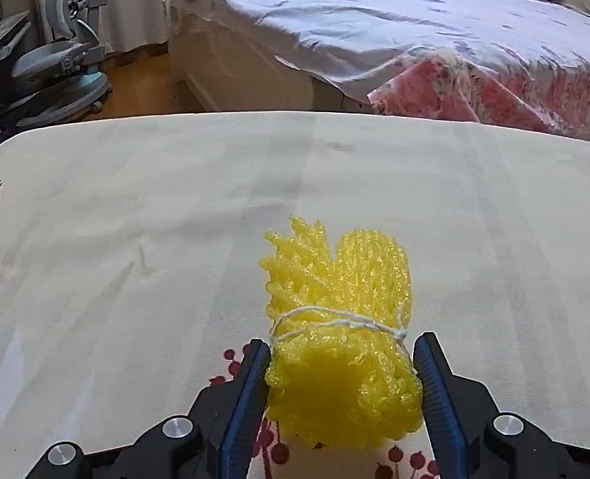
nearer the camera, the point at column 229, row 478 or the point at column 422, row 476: The point at column 229, row 478
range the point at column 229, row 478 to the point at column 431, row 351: 6 cm
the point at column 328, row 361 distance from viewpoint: 10 cm
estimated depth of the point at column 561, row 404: 14 cm
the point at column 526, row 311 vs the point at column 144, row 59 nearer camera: The point at column 526, row 311
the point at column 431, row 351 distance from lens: 10 cm
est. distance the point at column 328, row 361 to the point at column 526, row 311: 13 cm
